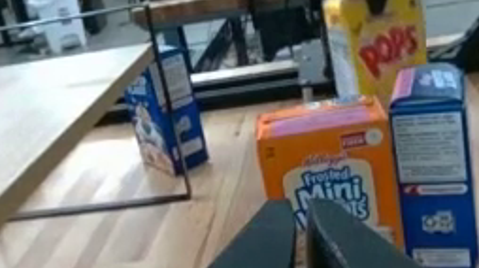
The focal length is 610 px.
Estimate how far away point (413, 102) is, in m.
0.34
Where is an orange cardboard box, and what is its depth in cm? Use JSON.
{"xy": [327, 161], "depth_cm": 34.0}
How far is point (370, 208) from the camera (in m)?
0.35
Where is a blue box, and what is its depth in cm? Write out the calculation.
Location: (430, 146)
Edges: (398, 181), (471, 174)
Size in the image = sqrt((471 - 398)^2 + (181 - 174)^2) = 73 px
Actual size ≈ 4.0 cm
Depth = focal length * actual size / size in the image = 610 * 4.0 / 73 = 33.4 cm
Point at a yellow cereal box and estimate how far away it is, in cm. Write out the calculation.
Location: (378, 42)
Edges: (331, 49), (424, 34)
Size in the image = sqrt((424 - 331)^2 + (49 - 34)^2) = 94 px
Actual size ≈ 7.9 cm
Depth = focal length * actual size / size in the image = 610 * 7.9 / 94 = 51.3 cm
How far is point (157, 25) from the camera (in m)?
1.84
